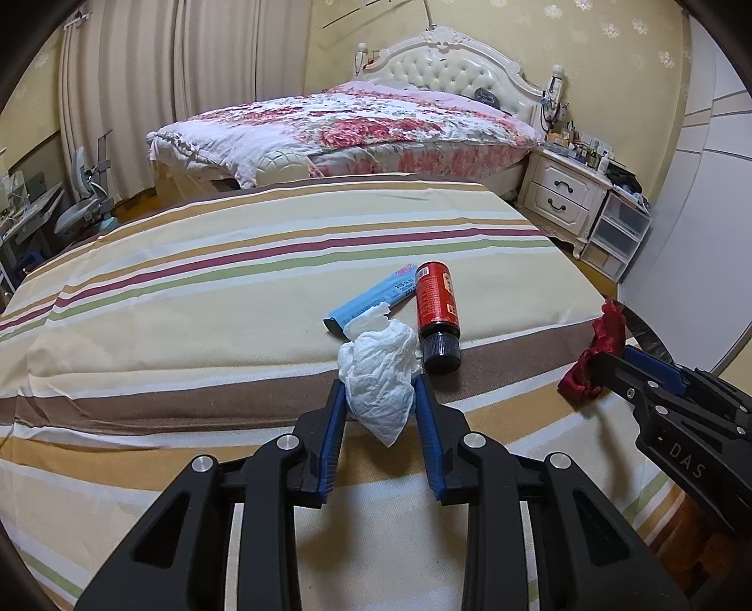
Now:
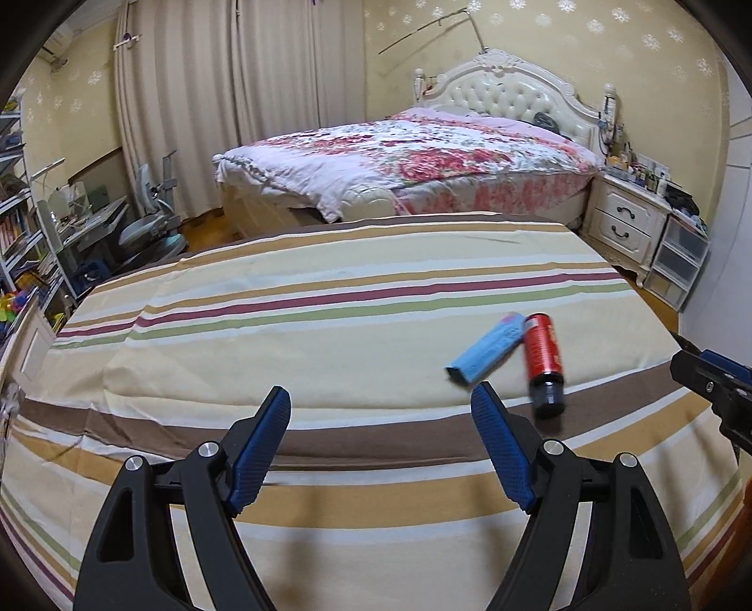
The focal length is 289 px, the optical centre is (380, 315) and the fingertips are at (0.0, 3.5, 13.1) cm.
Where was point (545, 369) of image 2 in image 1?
[435, 318]
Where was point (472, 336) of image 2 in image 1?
[359, 288]
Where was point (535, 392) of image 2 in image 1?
[424, 344]
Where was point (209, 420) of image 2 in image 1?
[108, 388]
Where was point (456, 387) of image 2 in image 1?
[335, 339]
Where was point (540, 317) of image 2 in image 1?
[434, 265]
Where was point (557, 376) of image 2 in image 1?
[451, 327]
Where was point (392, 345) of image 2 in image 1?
[275, 300]
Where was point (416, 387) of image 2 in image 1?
[294, 342]
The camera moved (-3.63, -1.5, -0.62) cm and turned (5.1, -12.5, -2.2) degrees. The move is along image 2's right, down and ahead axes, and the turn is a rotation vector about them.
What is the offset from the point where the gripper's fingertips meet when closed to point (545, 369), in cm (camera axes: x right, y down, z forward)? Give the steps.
In image 1: (435, 318)
Lens distortion: too large to triangulate
Depth: about 14.7 cm
Right of the camera: about 9.7 cm
Down from the camera: about 3.2 cm
Offset = (right, down, depth) - fingertips = (9.7, 3.2, 14.7) - (0.0, 3.5, 13.1) = (9.7, -0.3, 1.6) cm
If I closed now, would that point be between the fingertips? no
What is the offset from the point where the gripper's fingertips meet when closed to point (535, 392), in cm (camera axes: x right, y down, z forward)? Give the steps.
In image 1: (424, 344)
Lens distortion: too large to triangulate
Depth: about 14.7 cm
Right of the camera: about 9.1 cm
Down from the camera: about 4.5 cm
Offset = (right, down, depth) - fingertips = (9.1, 4.5, 14.7) - (0.0, 3.5, 13.1) = (9.1, 1.0, 1.6) cm
If I closed now, would that point be between the fingertips? no
